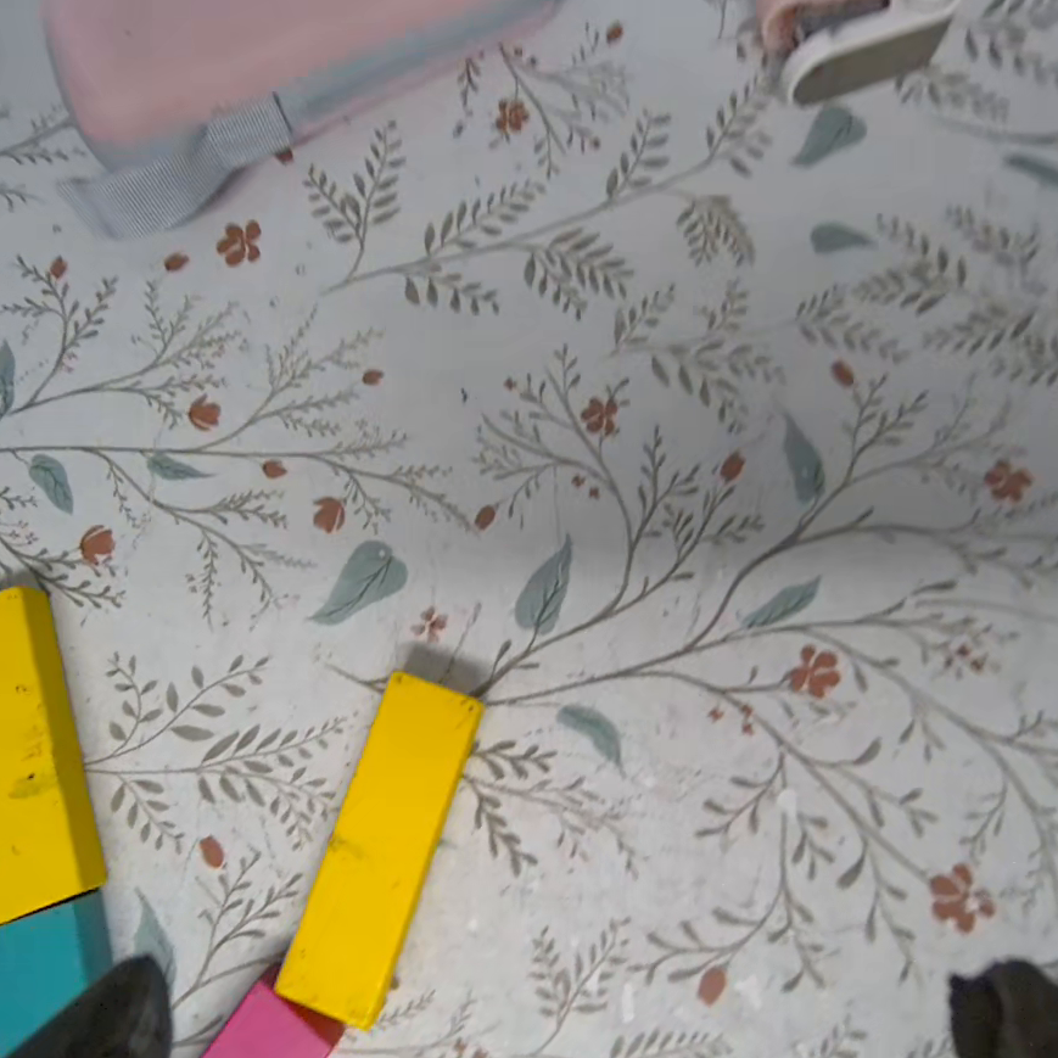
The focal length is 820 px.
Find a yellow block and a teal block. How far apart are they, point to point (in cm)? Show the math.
Yellow block: at (420, 739), depth ≈ 24.8 cm
Teal block: at (46, 952), depth ≈ 23.7 cm
Difference across the image ≈ 12.0 cm
Depth difference = 24.8 − 23.7 = 1.1 cm
Distance = √(difference across the image² + depth difference²) = √(12.0² + 1.1²) = 12.1 cm
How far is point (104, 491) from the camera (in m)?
0.281
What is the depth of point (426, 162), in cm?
30.5
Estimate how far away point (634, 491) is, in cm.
27.9
